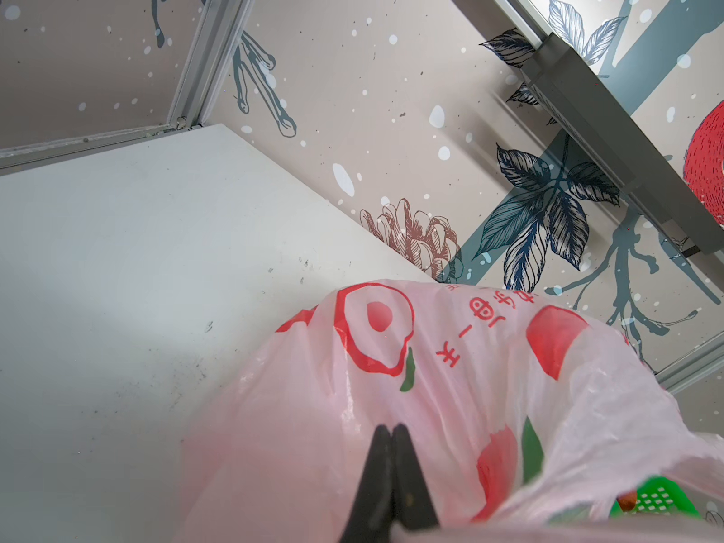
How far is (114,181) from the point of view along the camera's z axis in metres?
0.329

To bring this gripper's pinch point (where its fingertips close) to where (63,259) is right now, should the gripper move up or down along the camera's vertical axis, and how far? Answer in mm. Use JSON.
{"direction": "up", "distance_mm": 57}

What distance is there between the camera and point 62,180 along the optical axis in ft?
0.966

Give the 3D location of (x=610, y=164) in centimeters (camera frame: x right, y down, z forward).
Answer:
(35.1, -14.1, 39.6)

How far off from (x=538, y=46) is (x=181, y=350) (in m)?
0.580

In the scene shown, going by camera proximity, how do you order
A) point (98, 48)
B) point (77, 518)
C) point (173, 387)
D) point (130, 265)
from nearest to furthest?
point (77, 518), point (173, 387), point (130, 265), point (98, 48)

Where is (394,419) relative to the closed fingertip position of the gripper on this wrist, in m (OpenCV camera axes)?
(0.011, 0.028, 0.077)

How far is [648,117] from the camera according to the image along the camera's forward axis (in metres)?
0.498

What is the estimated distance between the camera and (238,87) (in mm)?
546

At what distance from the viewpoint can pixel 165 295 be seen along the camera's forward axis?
275mm

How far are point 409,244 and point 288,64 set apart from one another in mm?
377

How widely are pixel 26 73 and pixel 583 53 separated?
72.2cm

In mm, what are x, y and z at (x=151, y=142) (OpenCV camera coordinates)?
(-263, -153, 407)

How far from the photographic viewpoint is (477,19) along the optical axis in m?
0.464

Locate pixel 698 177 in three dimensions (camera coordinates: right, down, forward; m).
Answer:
(0.654, -0.170, 0.530)

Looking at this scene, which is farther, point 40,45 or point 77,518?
point 40,45

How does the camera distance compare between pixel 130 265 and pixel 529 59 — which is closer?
pixel 130 265

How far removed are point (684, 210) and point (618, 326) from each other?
1.313 ft

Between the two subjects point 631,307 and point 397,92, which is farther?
point 631,307

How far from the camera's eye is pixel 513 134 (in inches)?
21.17

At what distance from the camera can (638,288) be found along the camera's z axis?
25.61 inches

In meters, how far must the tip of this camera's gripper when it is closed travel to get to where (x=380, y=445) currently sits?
0.013

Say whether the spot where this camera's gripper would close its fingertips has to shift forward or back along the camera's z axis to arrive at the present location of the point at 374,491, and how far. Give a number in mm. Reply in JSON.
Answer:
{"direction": "back", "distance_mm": 26}

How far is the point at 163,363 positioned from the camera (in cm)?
23.8

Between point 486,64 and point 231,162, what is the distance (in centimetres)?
44.3

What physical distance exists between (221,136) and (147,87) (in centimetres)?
10.5

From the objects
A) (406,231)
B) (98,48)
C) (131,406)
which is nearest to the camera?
(131,406)
